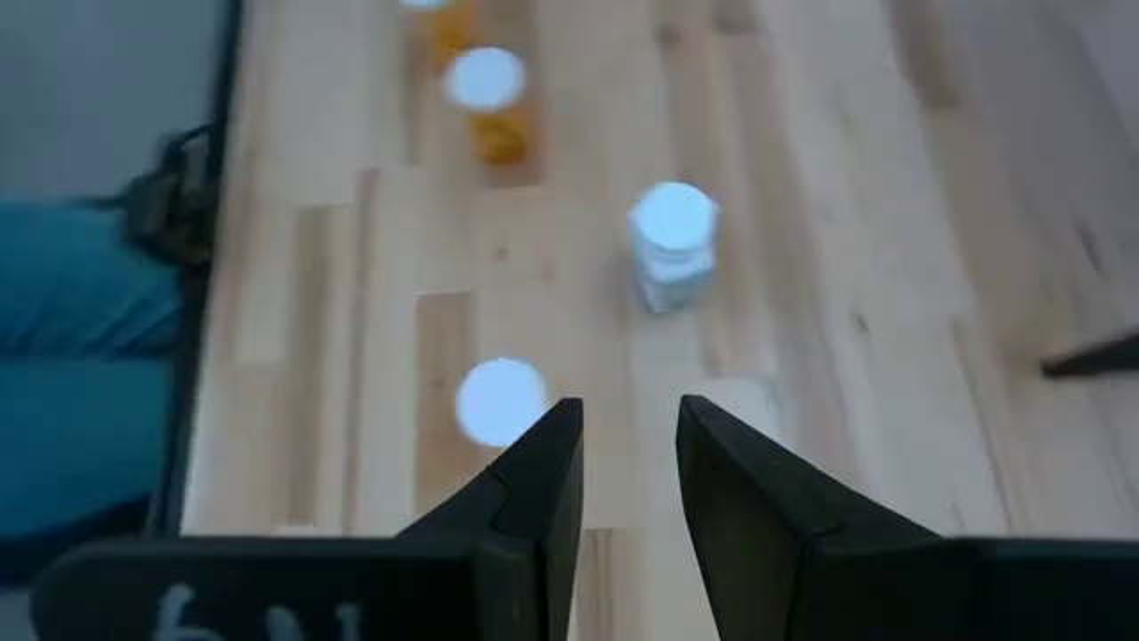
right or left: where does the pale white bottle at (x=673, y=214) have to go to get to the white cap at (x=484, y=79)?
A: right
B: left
B: left
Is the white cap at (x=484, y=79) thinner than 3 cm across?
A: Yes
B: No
B: No
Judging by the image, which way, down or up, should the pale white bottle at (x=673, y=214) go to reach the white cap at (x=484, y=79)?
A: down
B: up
B: up
